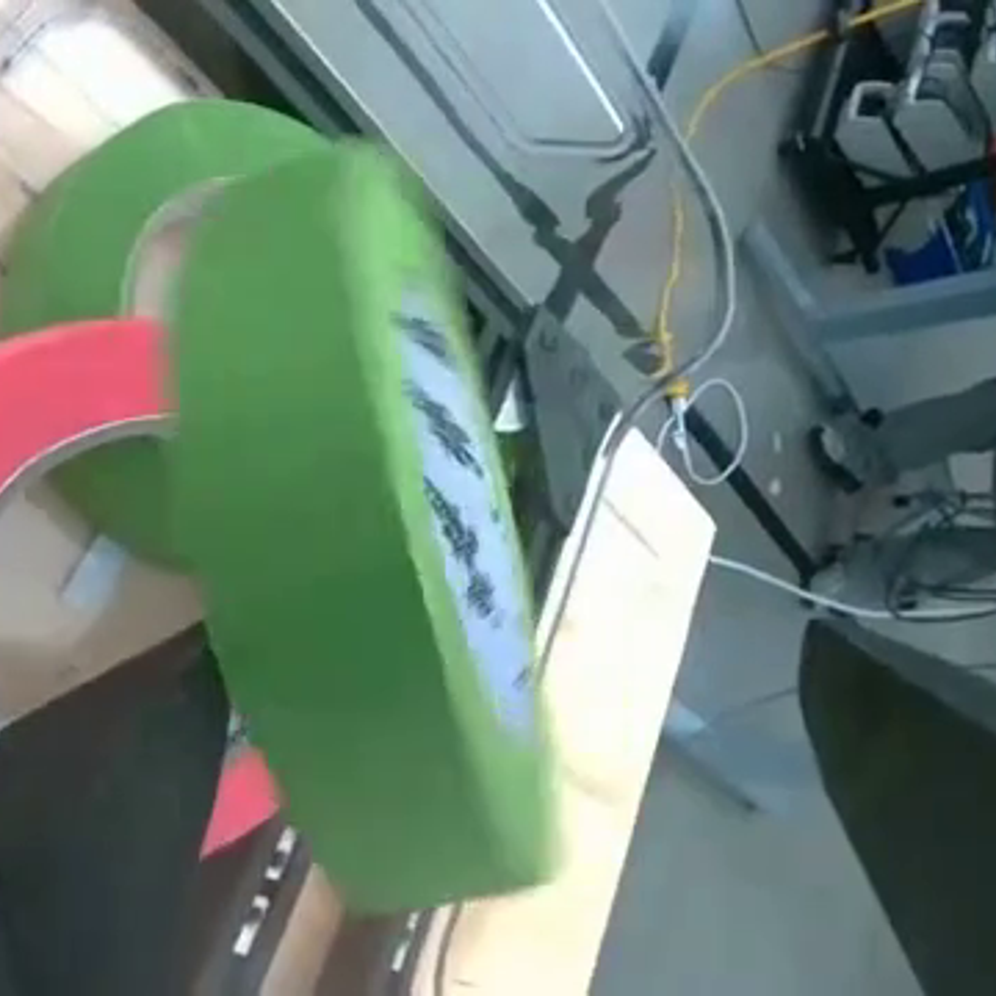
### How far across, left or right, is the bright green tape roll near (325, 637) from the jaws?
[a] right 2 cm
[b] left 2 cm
b

